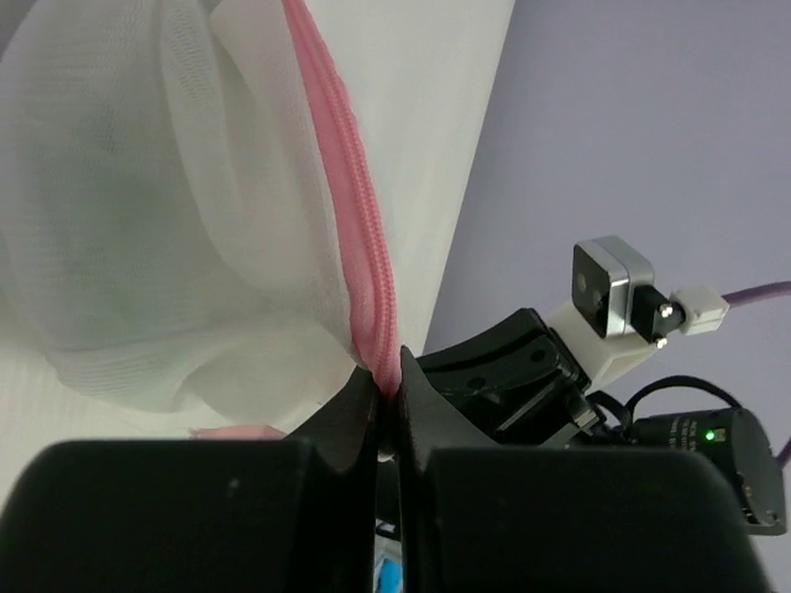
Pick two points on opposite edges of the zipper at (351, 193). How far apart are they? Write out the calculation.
Physical size ~ 1.1 cm
Edge pixels: (331, 198), (374, 189)
Size in the image = sqrt((374 - 331)**2 + (198 - 189)**2) = 44 px
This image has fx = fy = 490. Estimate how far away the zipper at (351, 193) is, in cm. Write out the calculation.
Distance from the camera = focal length * physical size / size in the image = 490 * 1.1 / 44 = 12.2 cm
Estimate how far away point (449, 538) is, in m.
0.032
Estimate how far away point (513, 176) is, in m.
0.782
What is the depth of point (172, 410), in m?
0.229
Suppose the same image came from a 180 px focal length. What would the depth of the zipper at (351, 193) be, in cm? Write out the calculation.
Distance from the camera = focal length * physical size / size in the image = 180 * 1.1 / 44 = 4.5 cm
